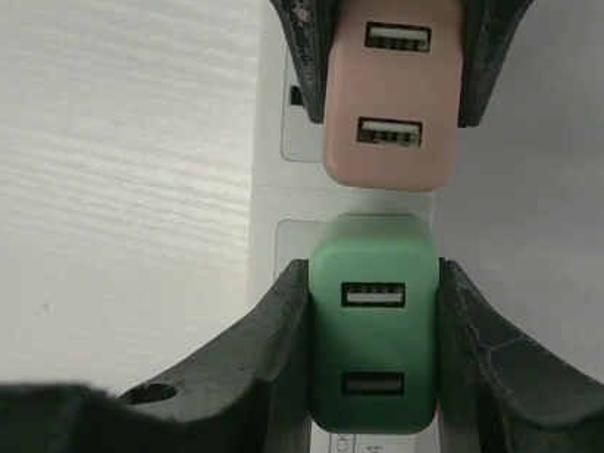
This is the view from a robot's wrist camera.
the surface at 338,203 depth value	6 inches.
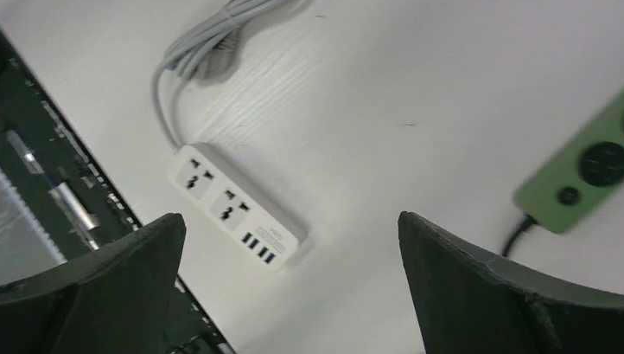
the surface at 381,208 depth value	15 inches.
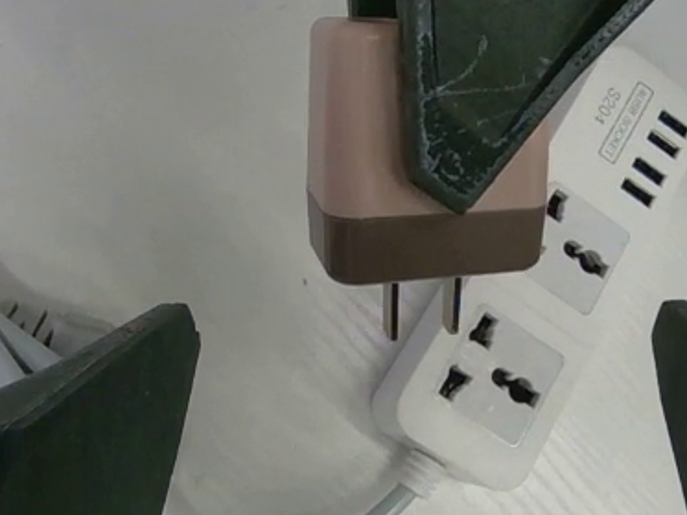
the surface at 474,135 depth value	5 inches.
